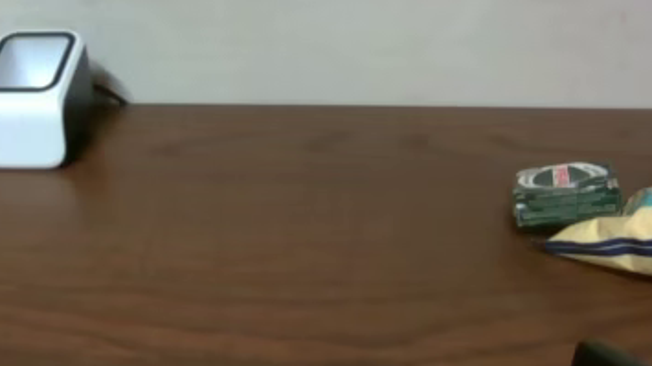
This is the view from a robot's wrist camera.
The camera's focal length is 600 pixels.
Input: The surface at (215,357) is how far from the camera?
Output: Approx. 31.5 cm.
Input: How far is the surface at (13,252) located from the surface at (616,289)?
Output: Approx. 38.7 cm.
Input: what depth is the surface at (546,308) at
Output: Approx. 36.5 cm.
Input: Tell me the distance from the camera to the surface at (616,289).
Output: Approx. 38.4 cm.
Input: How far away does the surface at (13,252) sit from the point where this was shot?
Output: Approx. 38.2 cm.
